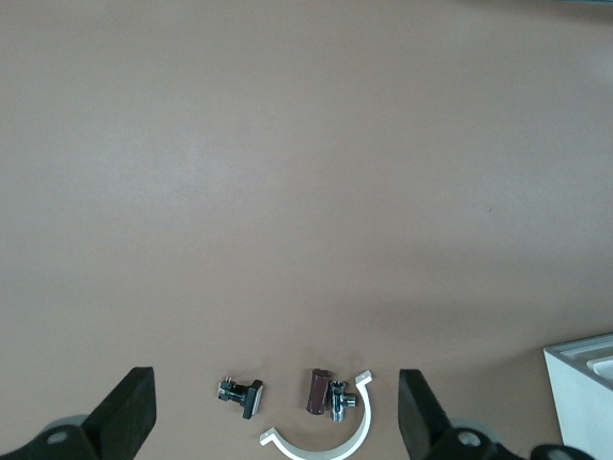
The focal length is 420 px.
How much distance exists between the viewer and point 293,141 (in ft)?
2.06

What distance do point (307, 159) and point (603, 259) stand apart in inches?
18.67

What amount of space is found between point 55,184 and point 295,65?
412 millimetres

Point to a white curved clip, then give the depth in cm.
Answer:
[325, 458], 63.2 cm

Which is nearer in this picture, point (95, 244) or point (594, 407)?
point (594, 407)

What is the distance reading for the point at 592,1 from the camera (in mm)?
612

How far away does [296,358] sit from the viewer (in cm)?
64.1

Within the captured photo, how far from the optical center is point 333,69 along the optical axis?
62.1 cm

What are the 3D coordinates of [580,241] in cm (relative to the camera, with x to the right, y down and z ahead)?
(41.5, 1.7, 62.6)

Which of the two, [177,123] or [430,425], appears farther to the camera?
[177,123]

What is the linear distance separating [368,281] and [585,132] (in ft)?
1.29

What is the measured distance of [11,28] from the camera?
62.4cm

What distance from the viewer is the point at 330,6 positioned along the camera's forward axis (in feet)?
2.02

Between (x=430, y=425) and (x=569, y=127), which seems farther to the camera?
(x=569, y=127)

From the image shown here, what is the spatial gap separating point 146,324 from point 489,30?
685mm

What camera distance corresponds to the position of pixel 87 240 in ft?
2.09

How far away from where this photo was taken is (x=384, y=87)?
621 millimetres

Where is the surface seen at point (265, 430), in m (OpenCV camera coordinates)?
(-0.064, 0.316, 0.646)
